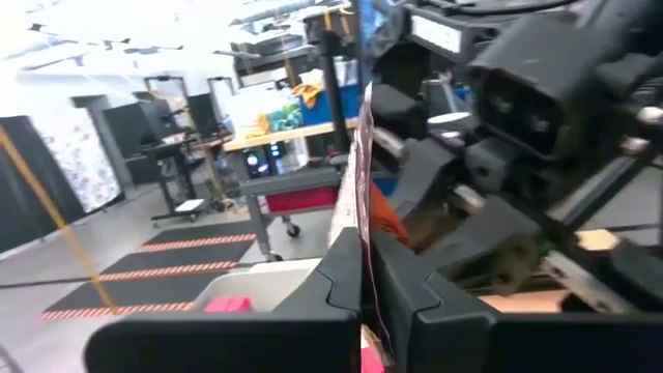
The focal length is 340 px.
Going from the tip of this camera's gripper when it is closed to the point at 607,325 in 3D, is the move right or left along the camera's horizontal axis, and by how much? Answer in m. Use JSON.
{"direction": "right", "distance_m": 0.018}

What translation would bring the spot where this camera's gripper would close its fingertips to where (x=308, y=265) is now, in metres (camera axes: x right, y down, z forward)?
(-0.056, 0.114, 0.480)

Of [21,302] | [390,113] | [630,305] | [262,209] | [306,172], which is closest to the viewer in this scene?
[630,305]

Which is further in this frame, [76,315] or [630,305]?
[76,315]

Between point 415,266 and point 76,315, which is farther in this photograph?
point 76,315

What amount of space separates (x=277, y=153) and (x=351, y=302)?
2.45m

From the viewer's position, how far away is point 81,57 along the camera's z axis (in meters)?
4.91

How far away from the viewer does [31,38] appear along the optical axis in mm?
4604

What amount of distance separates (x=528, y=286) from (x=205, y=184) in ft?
14.83

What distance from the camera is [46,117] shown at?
4.80 meters

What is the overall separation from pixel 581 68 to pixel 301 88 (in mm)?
2181

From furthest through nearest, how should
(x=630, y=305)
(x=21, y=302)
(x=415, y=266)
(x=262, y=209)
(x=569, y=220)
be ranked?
(x=21, y=302)
(x=262, y=209)
(x=569, y=220)
(x=630, y=305)
(x=415, y=266)

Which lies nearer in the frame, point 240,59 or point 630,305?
point 630,305

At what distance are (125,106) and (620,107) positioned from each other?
6005mm

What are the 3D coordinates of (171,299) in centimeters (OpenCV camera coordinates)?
(-118.2, 80.1, 242.4)

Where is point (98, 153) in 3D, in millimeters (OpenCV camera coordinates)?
(-3838, -585, 5427)

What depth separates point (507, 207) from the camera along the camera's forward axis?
0.15 m

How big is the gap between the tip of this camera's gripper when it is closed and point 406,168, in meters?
0.08

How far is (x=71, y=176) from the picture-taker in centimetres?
500.7

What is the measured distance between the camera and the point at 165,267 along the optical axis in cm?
295.6

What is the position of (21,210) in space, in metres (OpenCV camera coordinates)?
(-4.094, 0.277, 4.347)

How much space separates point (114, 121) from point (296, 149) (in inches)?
158.30

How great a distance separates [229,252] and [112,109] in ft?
11.97

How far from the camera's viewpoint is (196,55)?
505.8cm

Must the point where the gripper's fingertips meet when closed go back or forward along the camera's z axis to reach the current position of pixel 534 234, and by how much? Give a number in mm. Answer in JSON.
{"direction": "forward", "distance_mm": 30}

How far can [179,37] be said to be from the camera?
16.245 feet

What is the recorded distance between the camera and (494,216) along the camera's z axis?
0.498ft
